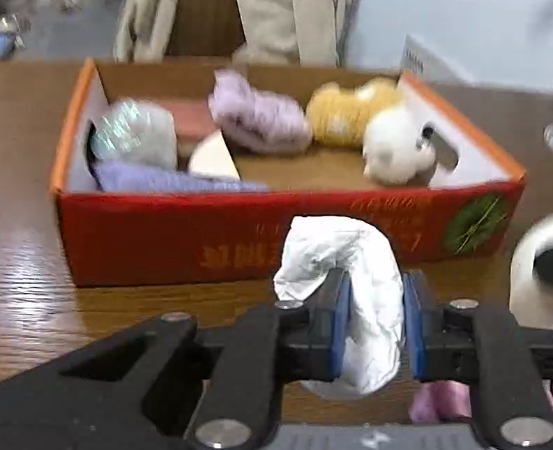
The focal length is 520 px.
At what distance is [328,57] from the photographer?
113.5 cm

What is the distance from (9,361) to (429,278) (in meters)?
0.287

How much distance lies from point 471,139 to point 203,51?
2.783 feet

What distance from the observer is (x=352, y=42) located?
6.731ft

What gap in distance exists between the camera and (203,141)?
43.5cm

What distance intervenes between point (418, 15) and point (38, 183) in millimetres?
1412

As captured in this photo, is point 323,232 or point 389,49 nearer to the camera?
point 323,232

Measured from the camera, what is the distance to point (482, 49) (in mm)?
1178

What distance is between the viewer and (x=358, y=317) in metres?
0.141

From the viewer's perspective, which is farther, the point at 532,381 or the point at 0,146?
the point at 0,146

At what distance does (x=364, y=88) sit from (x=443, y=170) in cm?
11.5

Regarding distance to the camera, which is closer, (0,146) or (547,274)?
(547,274)

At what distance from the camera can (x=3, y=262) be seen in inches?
12.76

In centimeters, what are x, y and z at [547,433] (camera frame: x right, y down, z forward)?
(3.3, 2.8, 5.7)

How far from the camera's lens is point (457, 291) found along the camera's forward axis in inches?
14.07

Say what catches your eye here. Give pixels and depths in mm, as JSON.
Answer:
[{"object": "white plush animal", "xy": [398, 149], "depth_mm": 439}, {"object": "red open-top cardboard box", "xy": [269, 226], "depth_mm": 319}, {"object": "crumpled white cloth", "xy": [349, 261], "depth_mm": 149}, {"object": "pale wrapped ball", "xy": [133, 132], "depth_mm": 371}]

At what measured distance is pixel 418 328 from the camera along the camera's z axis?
10.6 centimetres

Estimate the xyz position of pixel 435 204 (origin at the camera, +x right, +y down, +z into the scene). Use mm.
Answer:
(107, -13, 342)
